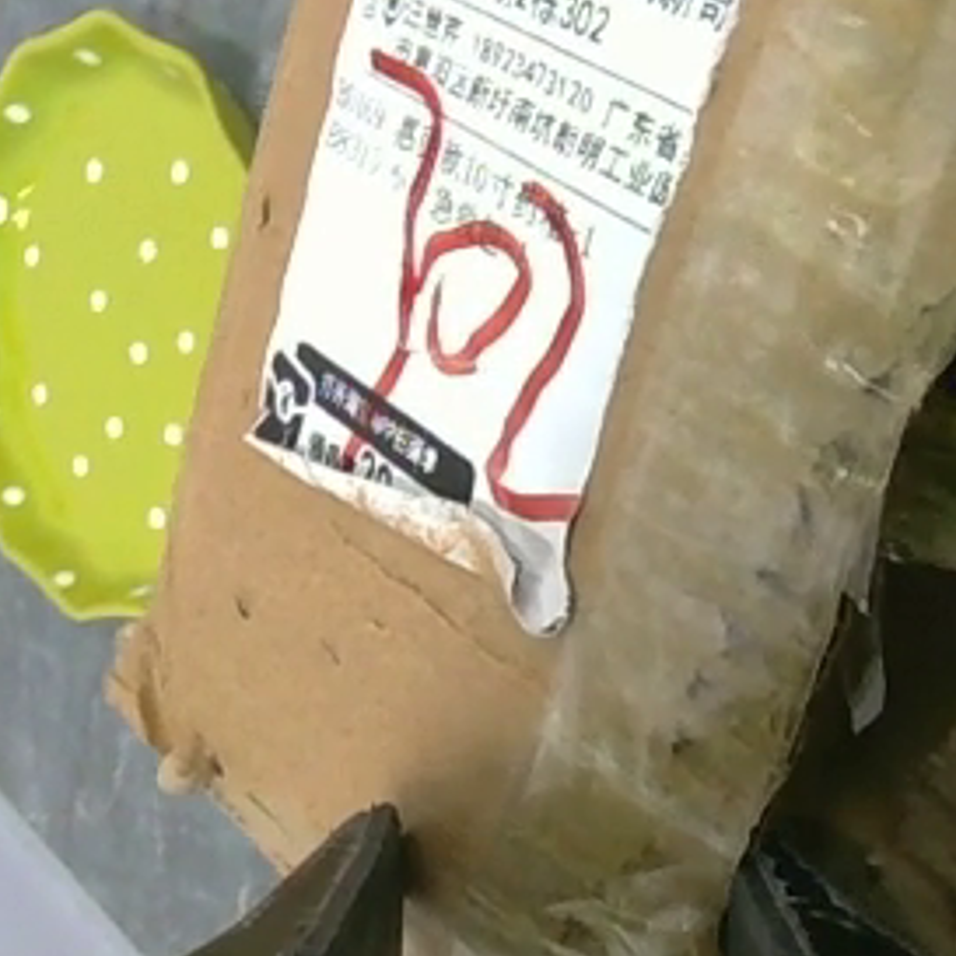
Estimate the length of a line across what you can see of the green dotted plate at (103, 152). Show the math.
True size ~ 19.1 cm
Edges: (11, 560), (133, 31)
Size in the image = sqrt((133 - 11)**2 + (560 - 31)**2) = 543 px
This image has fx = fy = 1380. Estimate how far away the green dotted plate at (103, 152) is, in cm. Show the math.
Distance = focal length * true size / size in the image = 1380 * 19.1 / 543 = 48.5 cm
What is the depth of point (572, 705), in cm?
12.5
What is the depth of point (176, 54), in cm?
40.9
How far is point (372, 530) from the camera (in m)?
0.141
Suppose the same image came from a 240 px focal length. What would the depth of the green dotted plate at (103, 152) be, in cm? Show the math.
Distance = focal length * true size / size in the image = 240 * 19.1 / 543 = 8.4 cm
